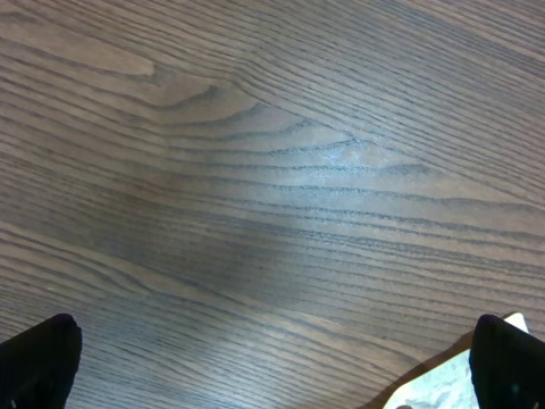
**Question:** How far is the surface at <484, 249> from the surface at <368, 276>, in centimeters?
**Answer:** 8.5 centimeters

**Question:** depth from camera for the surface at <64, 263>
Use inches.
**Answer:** 9.1 inches

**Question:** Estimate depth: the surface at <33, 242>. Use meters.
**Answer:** 0.229 meters

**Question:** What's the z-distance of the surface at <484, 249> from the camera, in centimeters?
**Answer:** 25.6 centimeters

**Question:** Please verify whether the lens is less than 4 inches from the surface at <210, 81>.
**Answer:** No

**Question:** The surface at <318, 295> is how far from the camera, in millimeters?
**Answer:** 248 millimeters

